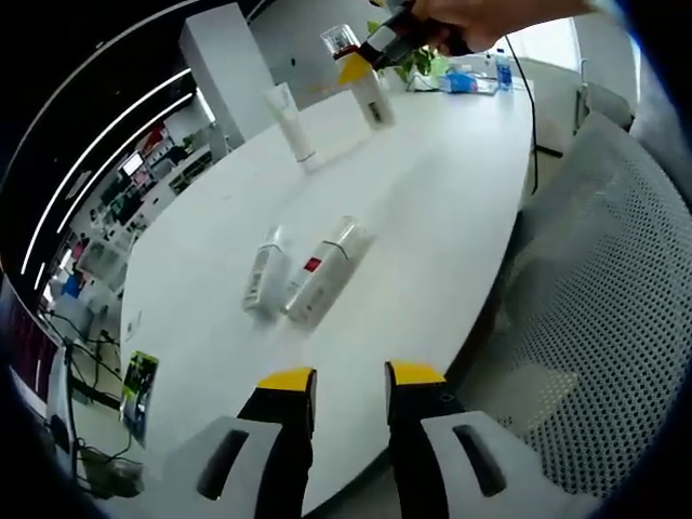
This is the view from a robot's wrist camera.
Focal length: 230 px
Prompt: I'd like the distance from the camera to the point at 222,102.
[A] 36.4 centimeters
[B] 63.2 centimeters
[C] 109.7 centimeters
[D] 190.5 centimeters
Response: [D]

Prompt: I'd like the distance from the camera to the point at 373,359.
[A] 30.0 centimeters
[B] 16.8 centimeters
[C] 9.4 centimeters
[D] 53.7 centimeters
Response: [B]

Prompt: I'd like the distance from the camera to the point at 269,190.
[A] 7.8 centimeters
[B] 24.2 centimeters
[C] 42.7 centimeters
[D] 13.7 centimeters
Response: [C]

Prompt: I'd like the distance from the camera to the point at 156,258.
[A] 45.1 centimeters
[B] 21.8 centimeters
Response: [A]

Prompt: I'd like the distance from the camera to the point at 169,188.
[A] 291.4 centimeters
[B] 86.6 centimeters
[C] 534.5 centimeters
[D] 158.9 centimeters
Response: [D]

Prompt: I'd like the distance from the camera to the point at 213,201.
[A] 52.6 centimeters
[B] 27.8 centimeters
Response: [A]

